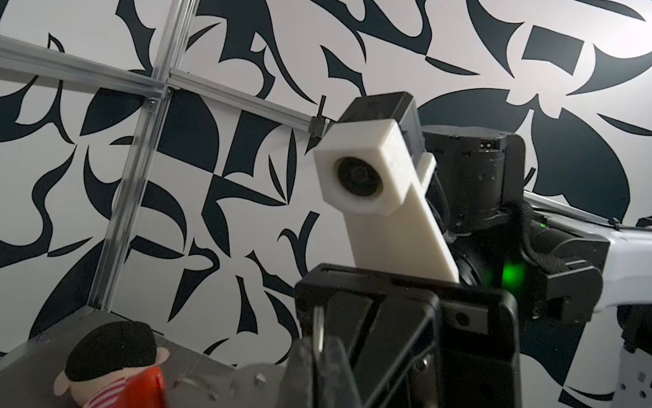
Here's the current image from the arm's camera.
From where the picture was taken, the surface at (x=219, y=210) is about 0.755 m away.
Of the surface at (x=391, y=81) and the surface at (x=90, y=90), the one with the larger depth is the surface at (x=391, y=81).
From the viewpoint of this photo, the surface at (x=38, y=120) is 0.487 m away.
